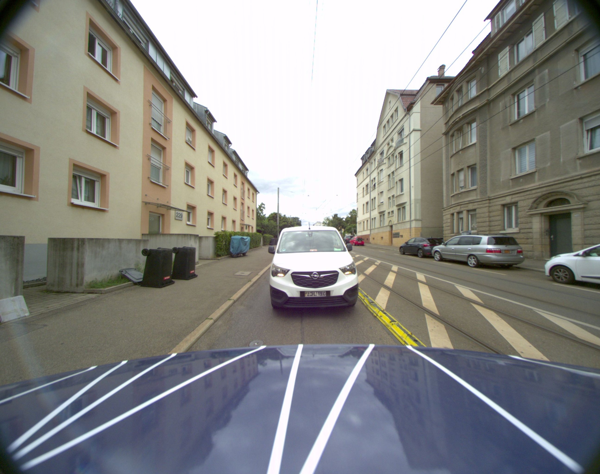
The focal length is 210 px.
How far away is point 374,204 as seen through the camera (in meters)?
35.0

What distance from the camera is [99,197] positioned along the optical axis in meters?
7.79

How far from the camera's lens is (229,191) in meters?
21.3

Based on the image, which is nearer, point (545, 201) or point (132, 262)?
point (132, 262)

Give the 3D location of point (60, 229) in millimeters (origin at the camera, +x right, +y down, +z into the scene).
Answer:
(-7339, -286, 6422)

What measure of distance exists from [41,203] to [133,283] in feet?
11.7

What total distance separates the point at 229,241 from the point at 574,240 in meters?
17.4

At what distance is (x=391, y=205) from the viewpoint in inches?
1150

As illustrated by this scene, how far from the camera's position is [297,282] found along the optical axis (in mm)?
3585

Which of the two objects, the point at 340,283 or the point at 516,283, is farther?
the point at 516,283

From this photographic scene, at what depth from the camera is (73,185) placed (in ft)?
23.3

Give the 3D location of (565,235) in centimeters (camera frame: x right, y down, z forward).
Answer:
(1289, -17, 1026)

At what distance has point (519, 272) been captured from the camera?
9.36 metres

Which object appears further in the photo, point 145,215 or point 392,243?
point 392,243

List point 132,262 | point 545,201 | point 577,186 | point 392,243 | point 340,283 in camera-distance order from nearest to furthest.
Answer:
point 340,283
point 132,262
point 577,186
point 545,201
point 392,243

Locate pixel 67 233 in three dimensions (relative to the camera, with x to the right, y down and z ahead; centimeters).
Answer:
(-733, -17, 661)

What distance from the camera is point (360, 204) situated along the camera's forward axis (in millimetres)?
43521

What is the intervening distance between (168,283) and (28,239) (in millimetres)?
3797

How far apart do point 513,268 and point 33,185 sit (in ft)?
58.4

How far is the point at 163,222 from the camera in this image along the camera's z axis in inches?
441

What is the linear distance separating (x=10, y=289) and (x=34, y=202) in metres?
3.94

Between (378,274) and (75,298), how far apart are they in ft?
30.3

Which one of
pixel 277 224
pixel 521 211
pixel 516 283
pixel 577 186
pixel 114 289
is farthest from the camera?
pixel 277 224
